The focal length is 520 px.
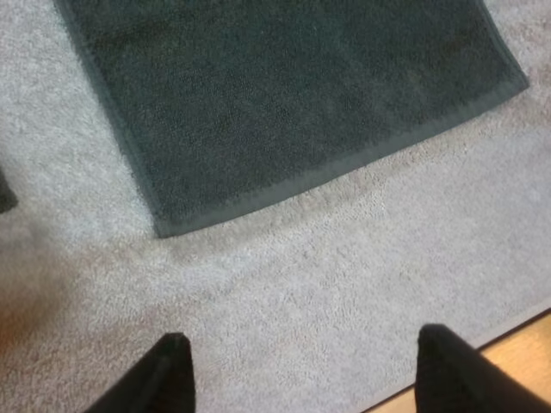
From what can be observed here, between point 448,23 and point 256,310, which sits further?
point 448,23

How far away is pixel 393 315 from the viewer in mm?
339

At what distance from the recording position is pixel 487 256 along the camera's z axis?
365mm

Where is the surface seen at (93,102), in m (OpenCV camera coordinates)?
(-0.114, -0.067, 0.310)

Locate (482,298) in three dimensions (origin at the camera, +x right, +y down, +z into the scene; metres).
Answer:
(0.133, 0.056, 0.358)

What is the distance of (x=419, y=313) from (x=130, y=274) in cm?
18.4

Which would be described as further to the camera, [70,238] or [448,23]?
[448,23]

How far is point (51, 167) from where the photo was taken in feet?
0.978

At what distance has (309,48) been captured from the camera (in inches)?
13.91

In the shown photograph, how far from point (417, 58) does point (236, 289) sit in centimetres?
20.8

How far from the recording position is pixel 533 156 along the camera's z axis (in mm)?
389

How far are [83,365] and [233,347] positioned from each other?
82mm

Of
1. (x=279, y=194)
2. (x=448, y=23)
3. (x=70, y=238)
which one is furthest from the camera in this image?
(x=448, y=23)

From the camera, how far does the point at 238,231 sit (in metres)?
0.321

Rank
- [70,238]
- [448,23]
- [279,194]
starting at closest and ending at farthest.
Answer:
[70,238] < [279,194] < [448,23]

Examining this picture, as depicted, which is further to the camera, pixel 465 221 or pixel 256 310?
pixel 465 221

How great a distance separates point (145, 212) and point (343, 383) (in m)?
0.158

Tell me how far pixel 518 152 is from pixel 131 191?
0.274 meters

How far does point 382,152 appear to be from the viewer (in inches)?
14.02

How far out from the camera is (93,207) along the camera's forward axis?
0.300 metres

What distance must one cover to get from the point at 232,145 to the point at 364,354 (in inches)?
6.11

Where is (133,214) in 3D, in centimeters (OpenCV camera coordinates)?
(-8.9, -0.1, 30.6)

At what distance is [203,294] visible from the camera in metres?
0.309
